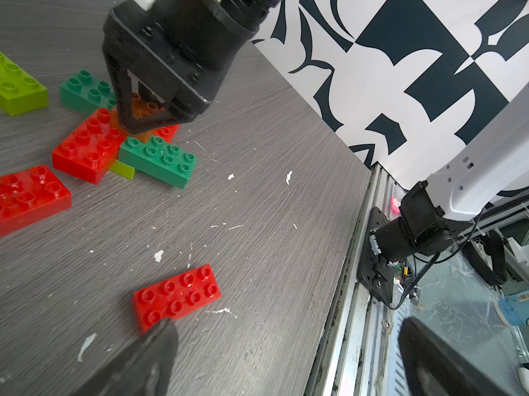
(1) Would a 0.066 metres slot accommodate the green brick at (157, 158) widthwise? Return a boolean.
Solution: True
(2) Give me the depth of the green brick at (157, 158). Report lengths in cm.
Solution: 23.1 centimetres.
